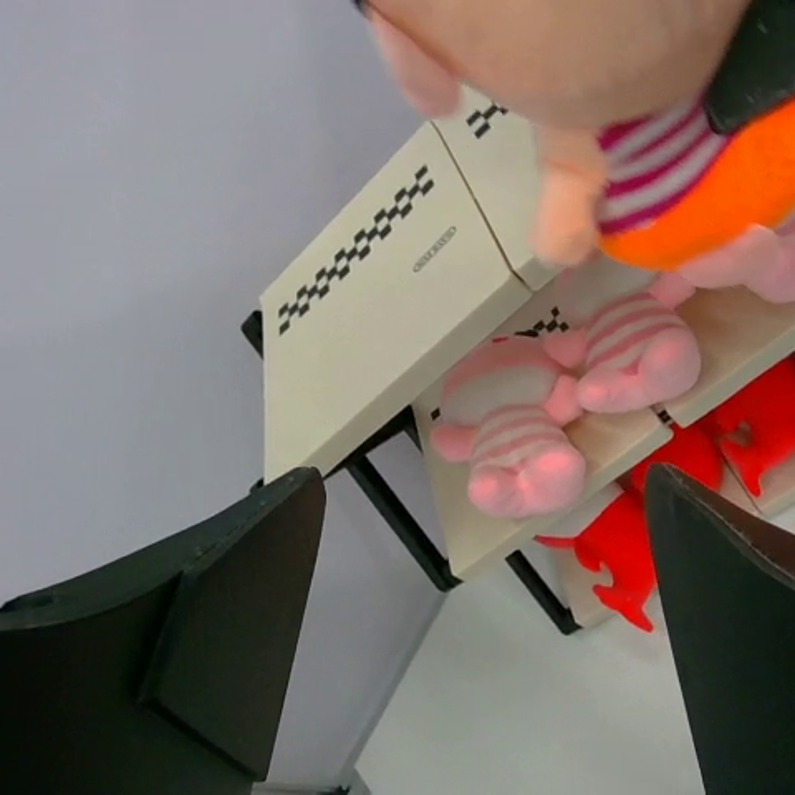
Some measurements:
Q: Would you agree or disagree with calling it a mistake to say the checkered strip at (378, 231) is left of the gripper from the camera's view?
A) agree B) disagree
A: B)
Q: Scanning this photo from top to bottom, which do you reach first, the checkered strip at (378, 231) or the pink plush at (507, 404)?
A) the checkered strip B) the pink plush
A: A)
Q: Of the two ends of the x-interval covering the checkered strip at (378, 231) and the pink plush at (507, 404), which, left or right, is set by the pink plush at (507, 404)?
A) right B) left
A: A)
